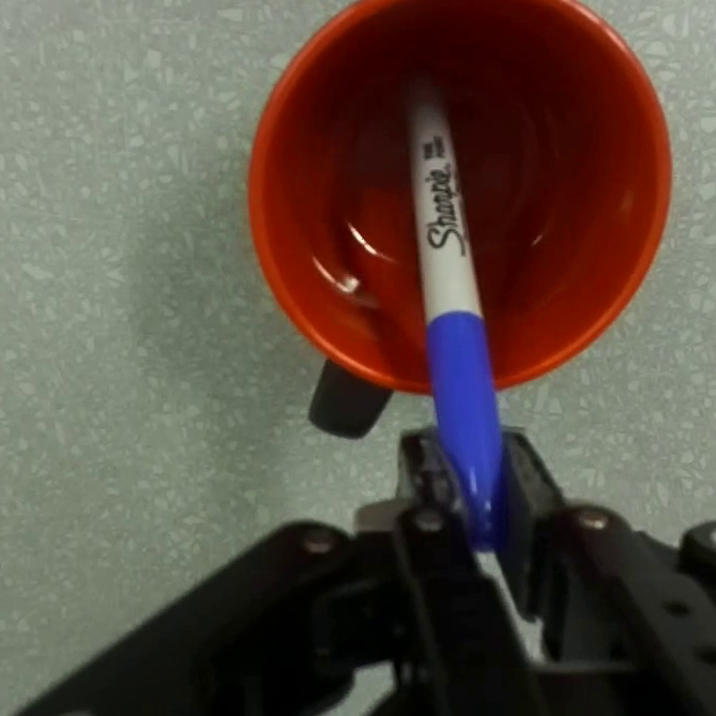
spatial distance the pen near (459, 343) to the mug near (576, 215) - 5.3 centimeters
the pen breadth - 1.2 centimeters
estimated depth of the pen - 17.3 centimeters
